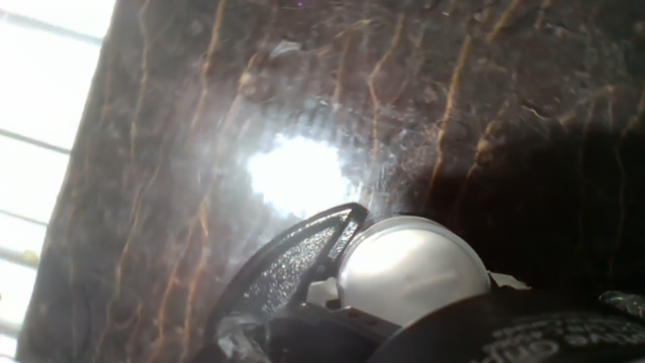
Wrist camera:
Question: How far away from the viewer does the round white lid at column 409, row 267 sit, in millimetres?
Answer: 200

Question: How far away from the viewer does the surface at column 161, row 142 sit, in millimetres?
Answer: 278

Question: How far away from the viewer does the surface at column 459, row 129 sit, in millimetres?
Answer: 269

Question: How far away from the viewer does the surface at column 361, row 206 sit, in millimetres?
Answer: 268

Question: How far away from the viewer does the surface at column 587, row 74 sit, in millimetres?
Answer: 266

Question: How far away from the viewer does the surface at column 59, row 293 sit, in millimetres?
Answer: 281

